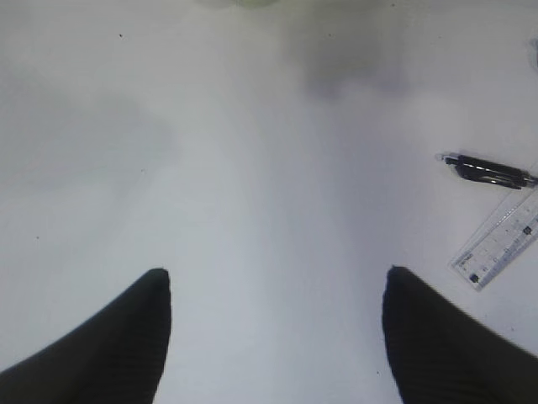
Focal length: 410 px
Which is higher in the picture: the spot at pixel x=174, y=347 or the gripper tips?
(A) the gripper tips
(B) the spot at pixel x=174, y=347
A
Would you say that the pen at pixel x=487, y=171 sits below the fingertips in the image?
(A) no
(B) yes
A
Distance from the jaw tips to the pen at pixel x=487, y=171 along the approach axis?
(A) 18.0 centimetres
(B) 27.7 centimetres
A
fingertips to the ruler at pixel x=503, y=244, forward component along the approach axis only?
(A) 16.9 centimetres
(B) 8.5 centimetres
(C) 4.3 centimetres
A
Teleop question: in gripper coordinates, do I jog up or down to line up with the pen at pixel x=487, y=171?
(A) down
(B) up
A
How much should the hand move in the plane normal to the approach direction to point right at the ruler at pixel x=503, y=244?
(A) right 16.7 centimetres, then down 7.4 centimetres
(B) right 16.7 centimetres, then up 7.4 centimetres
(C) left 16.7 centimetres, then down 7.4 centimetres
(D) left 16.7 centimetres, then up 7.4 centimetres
A
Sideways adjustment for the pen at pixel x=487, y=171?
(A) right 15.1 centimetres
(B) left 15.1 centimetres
A
